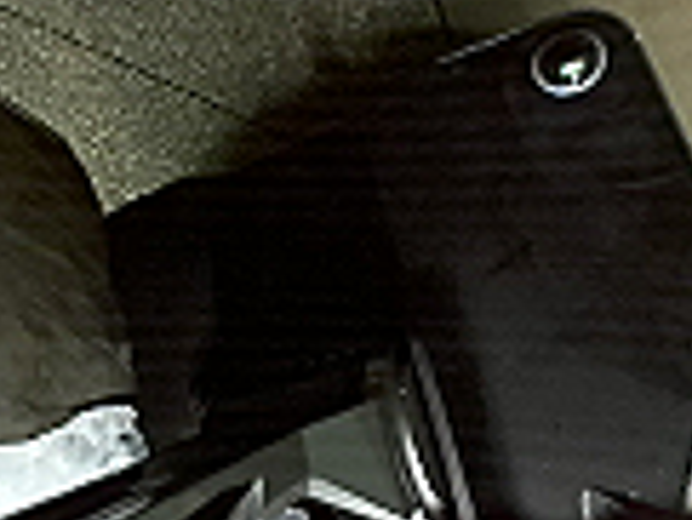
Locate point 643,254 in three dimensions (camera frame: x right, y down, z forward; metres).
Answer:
(0.216, -0.004, 0.372)

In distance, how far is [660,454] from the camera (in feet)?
1.13

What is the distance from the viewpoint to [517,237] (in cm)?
41.2

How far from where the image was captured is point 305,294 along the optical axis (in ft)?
1.62

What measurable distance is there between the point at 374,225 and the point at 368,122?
10.3 centimetres

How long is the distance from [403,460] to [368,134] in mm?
295

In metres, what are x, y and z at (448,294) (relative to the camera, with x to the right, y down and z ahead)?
(0.084, 0.028, 0.421)

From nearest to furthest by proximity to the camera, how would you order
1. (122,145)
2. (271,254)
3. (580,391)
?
(580,391), (271,254), (122,145)

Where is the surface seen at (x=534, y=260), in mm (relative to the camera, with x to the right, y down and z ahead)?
(148, 0, 403)

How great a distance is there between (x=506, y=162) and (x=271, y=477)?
310mm

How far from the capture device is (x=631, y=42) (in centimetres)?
39.9

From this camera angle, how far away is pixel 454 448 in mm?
374

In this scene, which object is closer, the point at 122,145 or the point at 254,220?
the point at 254,220

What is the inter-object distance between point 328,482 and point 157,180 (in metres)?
0.87

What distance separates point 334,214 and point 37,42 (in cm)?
77.6

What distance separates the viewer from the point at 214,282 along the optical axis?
540 millimetres

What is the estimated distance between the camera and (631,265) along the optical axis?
37.4 centimetres

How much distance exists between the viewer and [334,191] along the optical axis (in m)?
0.49

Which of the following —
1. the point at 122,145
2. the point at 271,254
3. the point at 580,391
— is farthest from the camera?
the point at 122,145

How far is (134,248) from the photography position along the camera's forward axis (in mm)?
577

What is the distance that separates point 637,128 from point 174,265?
45.0cm

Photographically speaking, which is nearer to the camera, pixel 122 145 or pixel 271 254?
pixel 271 254

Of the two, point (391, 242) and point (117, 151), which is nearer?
point (391, 242)
